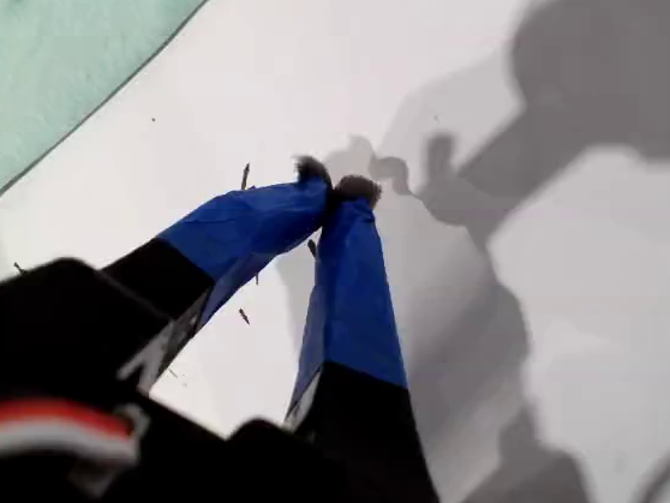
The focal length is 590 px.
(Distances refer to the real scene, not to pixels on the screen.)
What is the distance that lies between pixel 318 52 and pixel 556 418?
0.119m

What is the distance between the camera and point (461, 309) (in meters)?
0.160

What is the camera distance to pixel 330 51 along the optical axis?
16.8cm

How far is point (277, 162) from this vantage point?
18.3cm

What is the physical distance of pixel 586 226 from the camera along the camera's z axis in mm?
141

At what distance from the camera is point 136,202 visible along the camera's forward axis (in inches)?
8.59

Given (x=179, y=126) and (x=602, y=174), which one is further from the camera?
(x=179, y=126)

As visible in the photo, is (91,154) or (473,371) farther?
(91,154)

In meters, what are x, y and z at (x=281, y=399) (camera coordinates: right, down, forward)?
(-0.018, 0.049, 0.196)

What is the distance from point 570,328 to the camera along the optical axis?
146 millimetres

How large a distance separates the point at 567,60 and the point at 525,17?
15mm

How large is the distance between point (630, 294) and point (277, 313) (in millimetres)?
103

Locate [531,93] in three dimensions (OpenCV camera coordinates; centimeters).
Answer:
(4.7, -3.8, 14.3)

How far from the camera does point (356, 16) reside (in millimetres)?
163

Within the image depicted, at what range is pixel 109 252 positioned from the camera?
23.0 centimetres

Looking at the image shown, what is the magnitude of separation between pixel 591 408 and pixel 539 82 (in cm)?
8.0

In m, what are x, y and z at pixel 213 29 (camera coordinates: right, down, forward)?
(-0.039, -0.071, 0.189)

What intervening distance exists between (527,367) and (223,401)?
108mm

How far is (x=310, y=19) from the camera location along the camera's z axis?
170 millimetres

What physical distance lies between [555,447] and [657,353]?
0.035 m

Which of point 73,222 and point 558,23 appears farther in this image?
point 73,222
